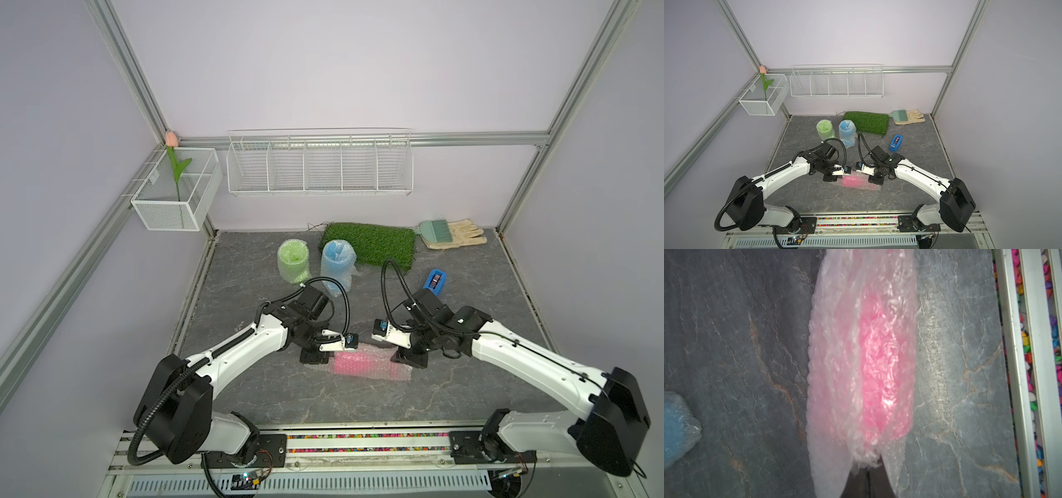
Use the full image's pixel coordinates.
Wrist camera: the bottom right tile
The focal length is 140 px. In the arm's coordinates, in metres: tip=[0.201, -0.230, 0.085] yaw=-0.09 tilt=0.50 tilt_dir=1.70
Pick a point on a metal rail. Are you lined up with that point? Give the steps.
Metal rail: at (1017, 378)
Where the gripper would land: (871, 418)
Offset right in the image ~ 0.164 m
Offset up in the image ~ 0.044 m
Image right, in the arm's axes = (cos(yaw), sin(yaw)) = (cos(-0.09), sin(-0.09)) = (0.996, -0.090)
Image up, in the arm's axes = (-sin(yaw), cos(yaw)) = (0.090, 0.996)
Move = offset right * image right + offset up * image up = 0.164 * (0.996, -0.090) + 0.044 * (0.090, 0.996) = (0.167, 0.029) m
New position = tip + move = (0.201, -0.230) + (0.167, 0.029) = (0.368, -0.201) m
Length of the move = sqrt(0.167**2 + 0.029**2) = 0.169 m
Lined up (within 0.02 m)? 0.169 >= 0.02, so no
